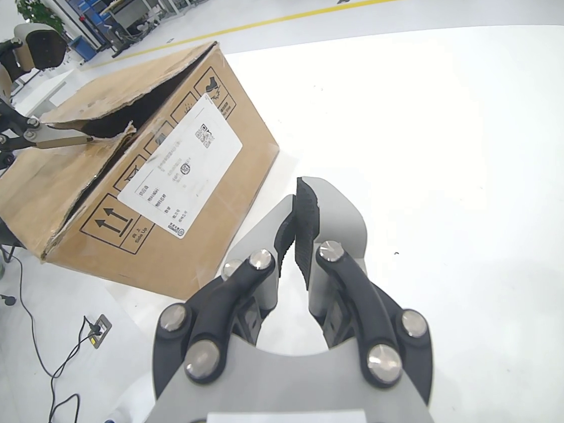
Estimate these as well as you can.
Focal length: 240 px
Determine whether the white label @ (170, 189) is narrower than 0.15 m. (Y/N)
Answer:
Y
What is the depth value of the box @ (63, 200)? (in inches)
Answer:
Roughly 6.9 in from the viewpoint.
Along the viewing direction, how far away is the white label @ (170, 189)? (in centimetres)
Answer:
22.1 cm or so.
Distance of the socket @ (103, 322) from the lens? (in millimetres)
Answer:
I'd say 1082 mm.
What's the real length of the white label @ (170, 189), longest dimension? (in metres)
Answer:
Maybe 0.125 m.
